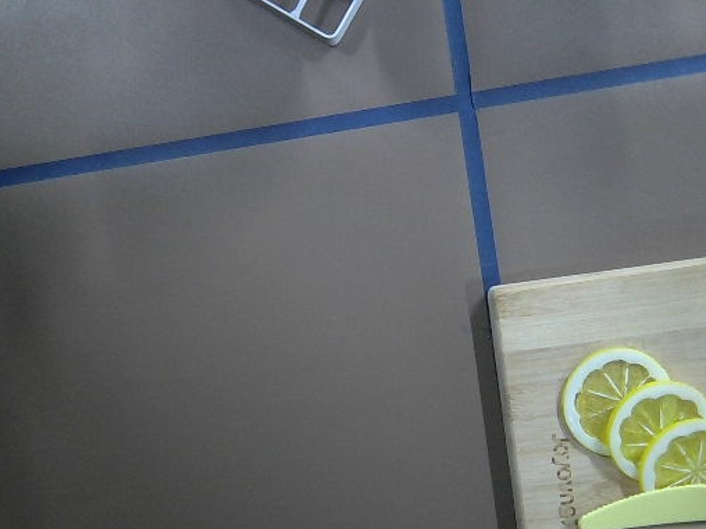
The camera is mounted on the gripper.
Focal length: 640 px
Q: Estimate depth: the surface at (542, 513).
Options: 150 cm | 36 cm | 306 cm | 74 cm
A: 36 cm
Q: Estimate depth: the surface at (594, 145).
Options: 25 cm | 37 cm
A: 37 cm
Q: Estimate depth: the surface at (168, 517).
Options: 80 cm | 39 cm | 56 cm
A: 39 cm
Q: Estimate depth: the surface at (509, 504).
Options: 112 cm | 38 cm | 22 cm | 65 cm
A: 38 cm
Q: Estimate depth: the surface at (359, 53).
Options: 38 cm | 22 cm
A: 38 cm
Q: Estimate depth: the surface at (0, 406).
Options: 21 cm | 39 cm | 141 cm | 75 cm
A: 39 cm
